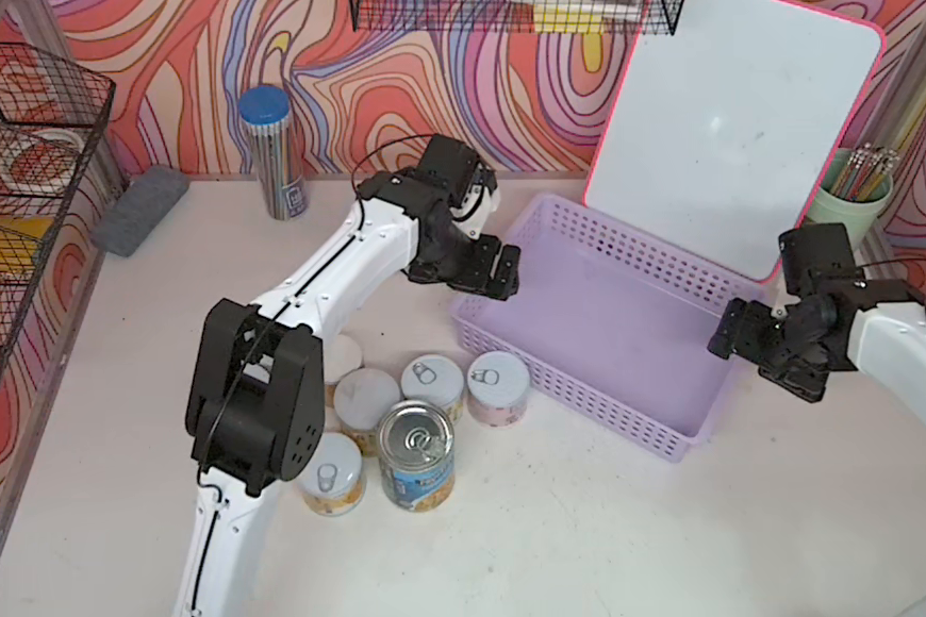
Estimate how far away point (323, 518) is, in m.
0.888
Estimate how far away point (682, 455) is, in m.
0.925
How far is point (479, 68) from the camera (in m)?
1.123
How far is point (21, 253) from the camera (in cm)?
73.2
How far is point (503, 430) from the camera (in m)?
0.954
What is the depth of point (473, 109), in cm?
118.0
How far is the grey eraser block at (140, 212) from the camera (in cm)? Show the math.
Edge pixels: (102, 249), (177, 174)
Actual size ≈ 15.8 cm
Size in the image = √((177 - 102)² + (249 - 174)²) = 106 px
Focal length ≈ 780 px
Depth = focal length × actual size / size in the image = 780 × 15.8 / 106 = 116.3 cm
